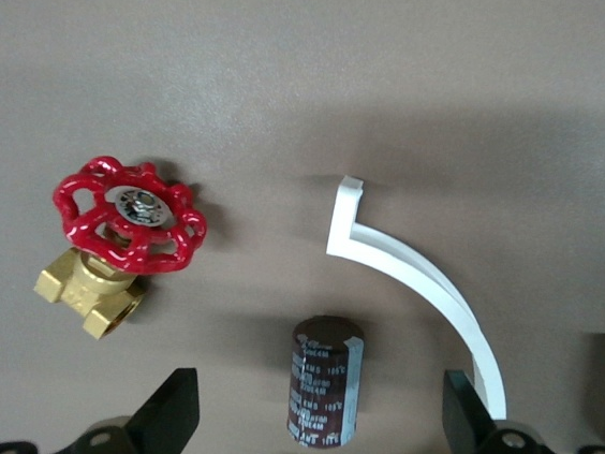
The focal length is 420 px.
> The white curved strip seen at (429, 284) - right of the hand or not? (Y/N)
Y
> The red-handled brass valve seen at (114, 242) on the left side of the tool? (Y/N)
Y
